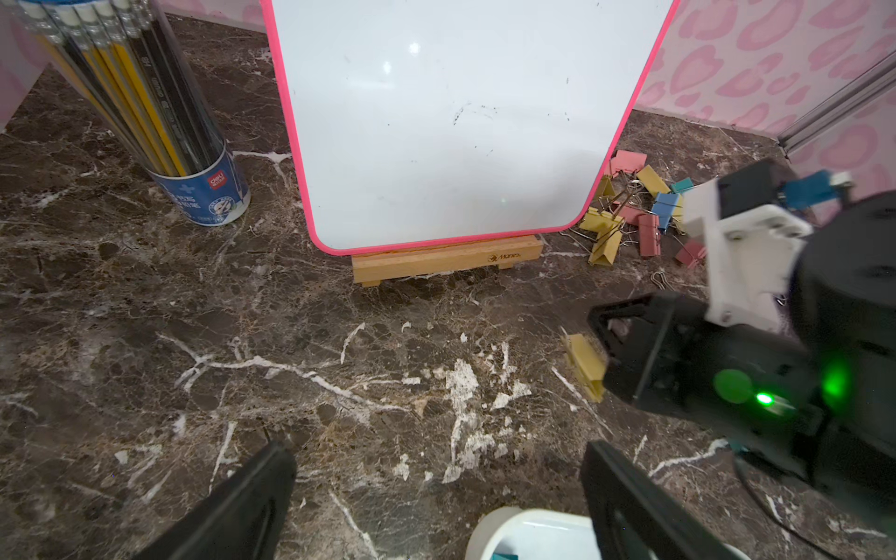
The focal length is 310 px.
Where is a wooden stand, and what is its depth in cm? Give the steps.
Location: (378, 267)
Edge pixels: (353, 272), (541, 249)
Size in the image = √((541 - 353)² + (272 - 249)²) = 189 px
Real size ≈ 18.5 cm
Distance from the camera = focal length · real size / size in the image = 310 · 18.5 / 189 = 30.3 cm
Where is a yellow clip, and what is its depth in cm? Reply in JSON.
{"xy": [648, 178], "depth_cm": 45.7}
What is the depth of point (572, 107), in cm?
25.3
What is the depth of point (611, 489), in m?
0.087
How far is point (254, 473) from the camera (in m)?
0.076
